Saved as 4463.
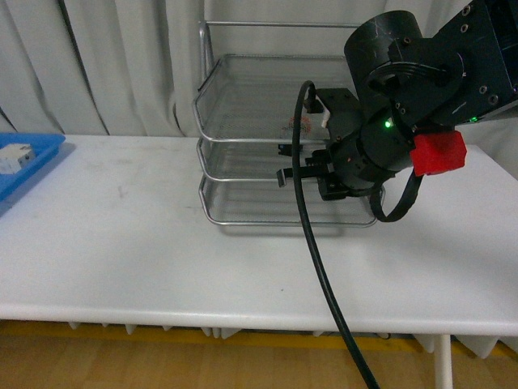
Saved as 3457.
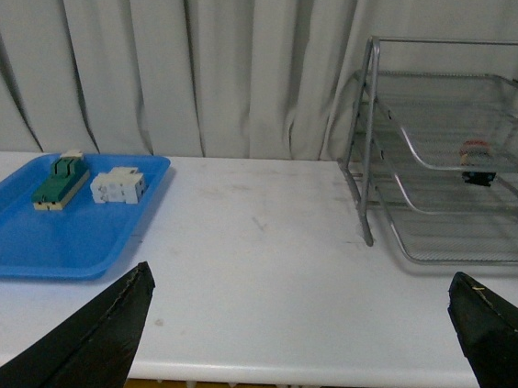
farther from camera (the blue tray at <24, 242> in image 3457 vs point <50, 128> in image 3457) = point <50, 128> in image 3457
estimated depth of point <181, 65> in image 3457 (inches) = 26
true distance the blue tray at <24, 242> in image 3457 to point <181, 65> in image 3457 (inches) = 15
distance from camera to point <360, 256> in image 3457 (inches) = 20
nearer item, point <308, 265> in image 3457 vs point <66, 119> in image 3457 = point <308, 265> in image 3457
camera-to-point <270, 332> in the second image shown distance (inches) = 16
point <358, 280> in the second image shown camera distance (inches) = 19
